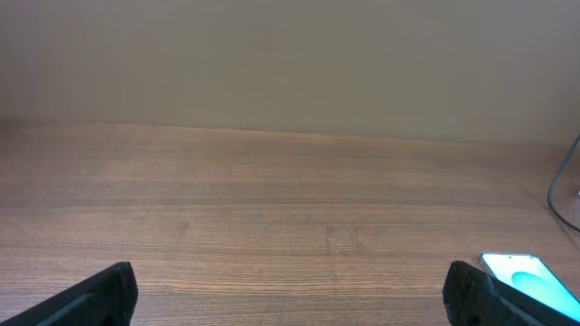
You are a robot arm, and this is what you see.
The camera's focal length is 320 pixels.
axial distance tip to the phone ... 8 inches.
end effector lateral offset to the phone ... Right: 10 inches.
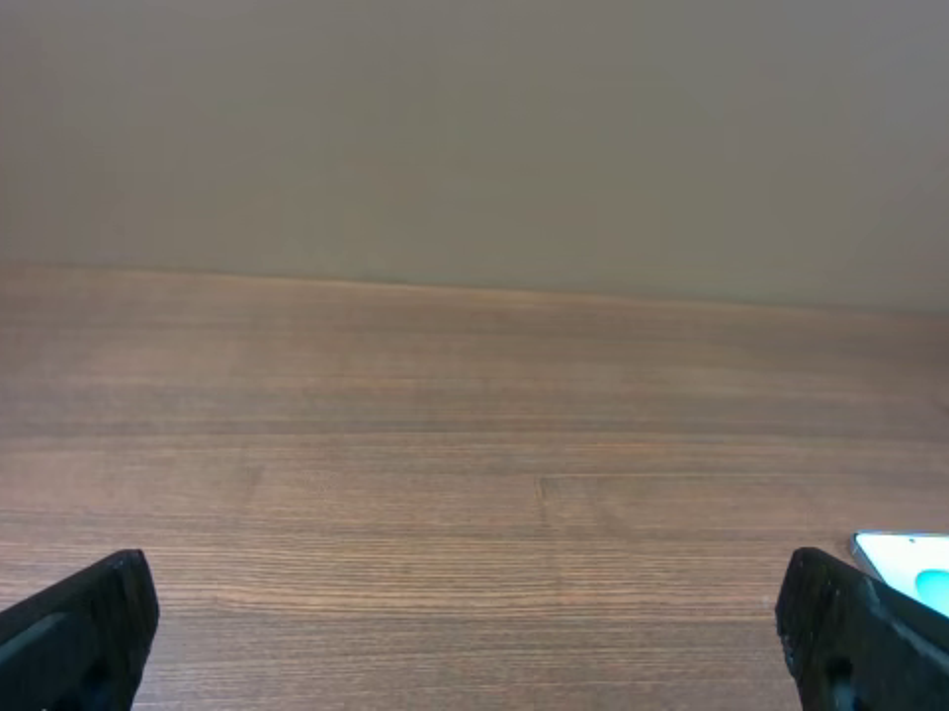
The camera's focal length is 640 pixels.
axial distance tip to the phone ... 8 inches.
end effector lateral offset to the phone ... Right: 10 inches.
